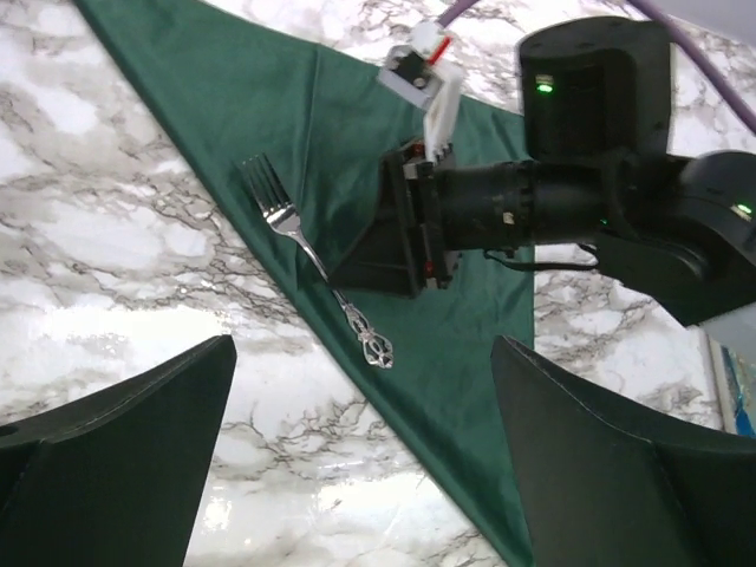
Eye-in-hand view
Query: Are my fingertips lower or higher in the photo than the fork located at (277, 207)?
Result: lower
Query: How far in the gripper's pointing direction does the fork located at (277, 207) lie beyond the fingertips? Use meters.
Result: 0.211
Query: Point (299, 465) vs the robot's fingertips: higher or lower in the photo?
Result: lower
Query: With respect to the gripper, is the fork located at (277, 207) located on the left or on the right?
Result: left
